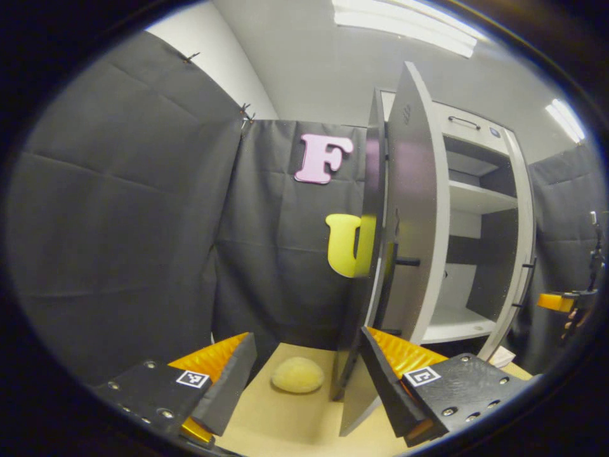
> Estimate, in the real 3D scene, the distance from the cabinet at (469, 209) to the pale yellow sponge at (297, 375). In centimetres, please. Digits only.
92.2
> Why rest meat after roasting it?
Resting lets the juices redistribute so the meat stays moist when cut.
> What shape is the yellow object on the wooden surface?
A rounded oval
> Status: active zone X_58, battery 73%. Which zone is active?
The active zone is X_58.
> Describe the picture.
A fisheye view shows a two-fingered gripper over a light wooden surface with a yellow rounded object, near an open grey cabinet and dark curtains with pink and yellow letters.
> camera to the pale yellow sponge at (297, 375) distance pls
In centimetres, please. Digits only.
53.2
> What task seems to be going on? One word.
Grasping
